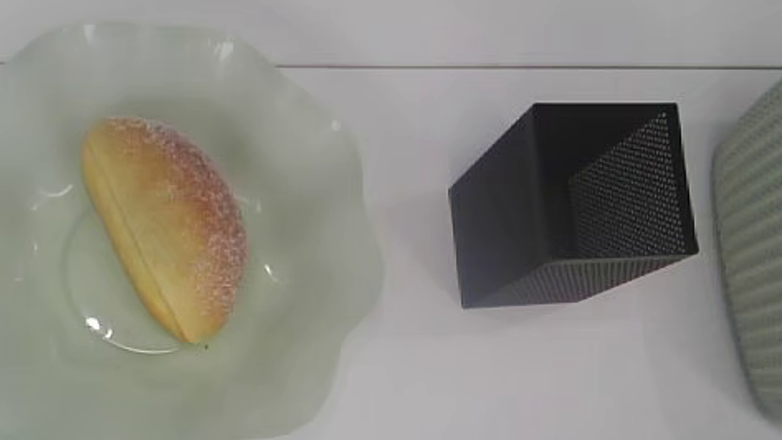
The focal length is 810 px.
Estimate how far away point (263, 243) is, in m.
0.440
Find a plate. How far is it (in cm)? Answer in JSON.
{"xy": [7, 273], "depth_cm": 40.0}
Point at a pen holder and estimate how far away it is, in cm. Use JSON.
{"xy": [572, 207], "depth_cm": 46.2}
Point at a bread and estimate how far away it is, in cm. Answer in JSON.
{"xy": [166, 204], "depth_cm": 37.0}
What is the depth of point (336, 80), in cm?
46.7
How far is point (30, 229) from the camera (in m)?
0.413
